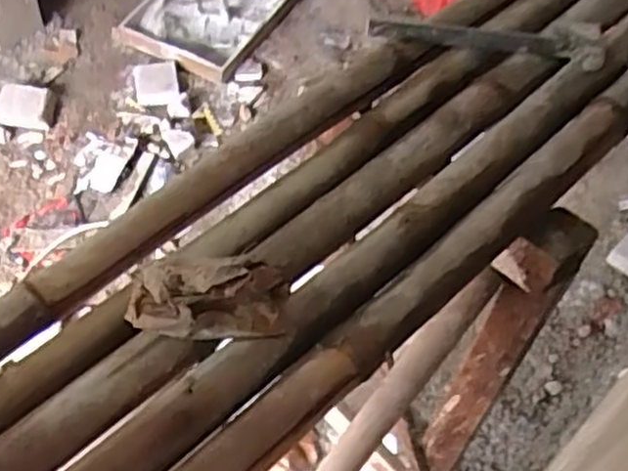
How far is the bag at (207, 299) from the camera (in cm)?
65.0
